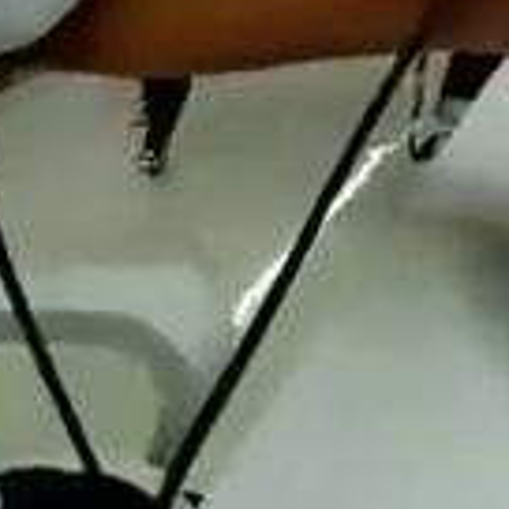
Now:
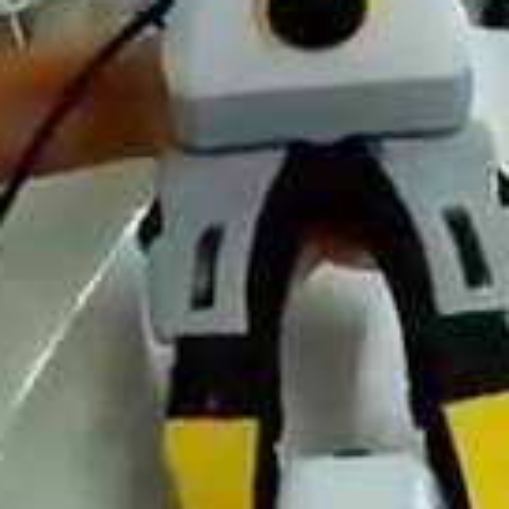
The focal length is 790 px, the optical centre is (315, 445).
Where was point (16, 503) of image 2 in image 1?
[377, 336]
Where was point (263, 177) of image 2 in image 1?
out of view
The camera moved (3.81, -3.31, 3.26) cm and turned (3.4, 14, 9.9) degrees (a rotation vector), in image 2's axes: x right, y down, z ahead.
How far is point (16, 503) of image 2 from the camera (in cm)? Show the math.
Same point in image 1: (377, 336)
Lens distortion: too large to triangulate
Estimated depth ~ 20.7 cm
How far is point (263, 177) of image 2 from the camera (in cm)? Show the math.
Same point in image 1: out of view, so can't triangulate
Estimated depth ~ 18.0 cm
